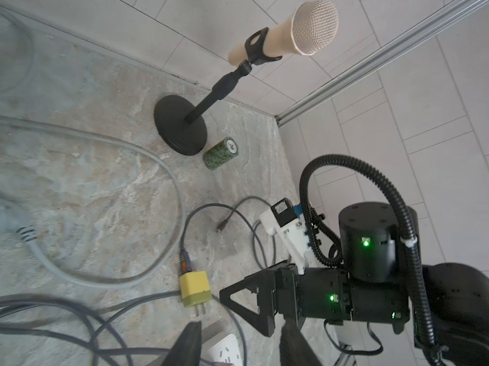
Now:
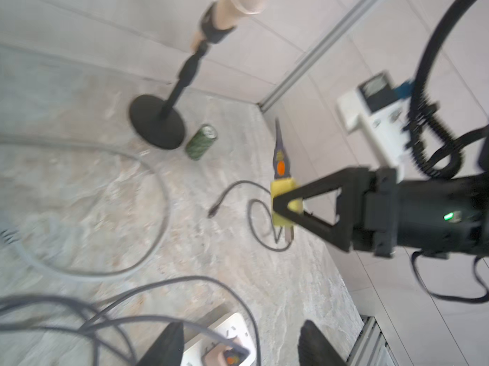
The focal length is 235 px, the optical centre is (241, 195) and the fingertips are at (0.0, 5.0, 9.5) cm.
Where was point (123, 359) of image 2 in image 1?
out of view
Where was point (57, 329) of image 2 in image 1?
[60, 334]
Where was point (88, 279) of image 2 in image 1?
[95, 285]
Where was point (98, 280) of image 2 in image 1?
[105, 287]
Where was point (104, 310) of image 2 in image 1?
[108, 318]
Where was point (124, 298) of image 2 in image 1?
[128, 308]
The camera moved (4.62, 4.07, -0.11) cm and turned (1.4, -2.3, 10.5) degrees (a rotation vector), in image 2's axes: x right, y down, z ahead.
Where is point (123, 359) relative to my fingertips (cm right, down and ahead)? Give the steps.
In image 1: out of view, so can't triangulate
Depth by eye ~ 28.1 cm
Right of the camera ~ -14.1 cm
Down from the camera ~ 18.3 cm
Offset = (right, down, depth) - fingertips = (-14.1, 18.3, 28.1) - (0.0, 5.0, 9.5) = (-14.1, 13.3, 18.6) cm
Would closing now pinch that exact spot? no
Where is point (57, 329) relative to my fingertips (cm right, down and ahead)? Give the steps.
In image 1: (60, 334)
Lens distortion: small
Corrected for the turn = (60, 334) rotated by (-1.4, 2.3, -10.5) degrees = (100, 368)
Parallax in x = 100 - 57 = 43 px
Pixels from centre = 100 - 241 = -141 px
Depth = (focal length * move right - pixels from centre * move ahead) / parallax = (235 * 4.62 - (-141) * (-0.11)) / 43 = (1085.7 - 15.51) / 43 = 1070.19 / 43 = 24.9 cm
Right of the camera ~ -19.5 cm
Down from the camera ~ 13.2 cm
Offset = (right, down, depth) - fingertips = (-19.5, 13.2, 24.9) - (0.0, 5.0, 9.5) = (-19.5, 8.2, 15.4) cm
Would closing now pinch that exact spot? no
